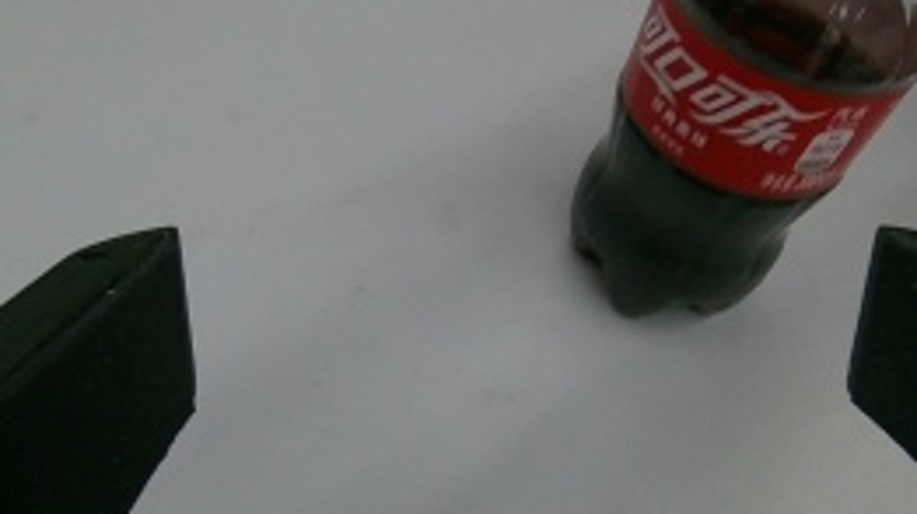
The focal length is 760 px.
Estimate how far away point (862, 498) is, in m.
0.21
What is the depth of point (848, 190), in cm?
28.4
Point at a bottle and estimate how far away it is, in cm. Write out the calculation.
Location: (796, 22)
Edges: (652, 9), (891, 108)
Size in the image = sqrt((891 - 652)^2 + (108 - 9)^2) = 259 px
Real size ≈ 5.8 cm
Depth = focal length * real size / size in the image = 760 * 5.8 / 259 = 17.0 cm
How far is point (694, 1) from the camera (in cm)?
16.5
